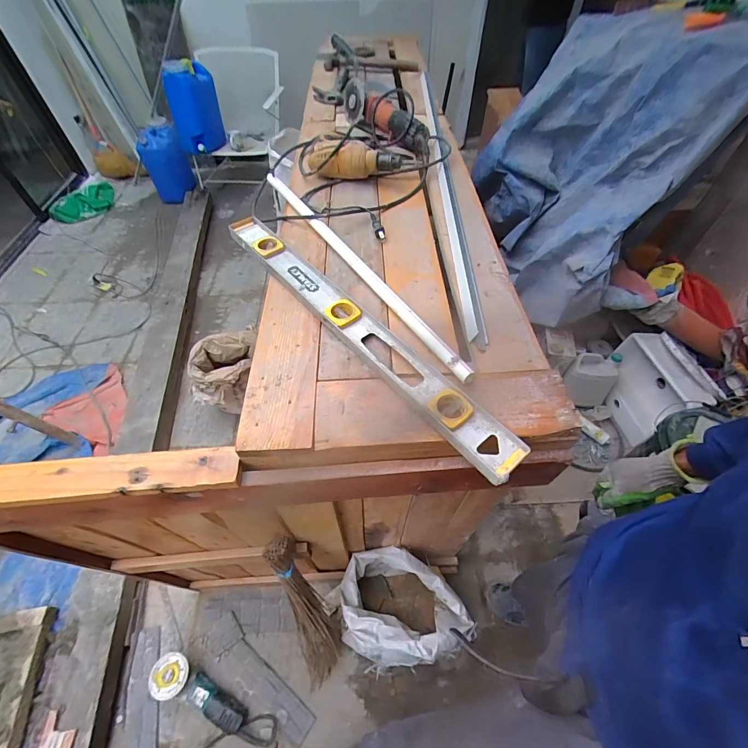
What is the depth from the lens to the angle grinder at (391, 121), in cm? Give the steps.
Edge pixels: (343, 93), (428, 148)
Physical span parallel to the image plane ≈ 26.2 cm
Apparent span = sqrt((428 - 343)^2 + (148 - 93)^2) = 101 px
Focal length ≈ 360 px
Depth = focal length * physical span / apparent span = 360 * 26.2 / 101 = 93.4 cm
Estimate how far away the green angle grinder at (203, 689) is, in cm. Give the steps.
Edge pixels: (151, 669), (248, 715)
Physical span parallel to the image plane ≈ 29.1 cm
Apparent span = sqrt((248 - 151)^2 + (715 - 669)^2) = 107 px
Depth = focal length * physical span / apparent span = 360 * 29.1 / 107 = 97.9 cm
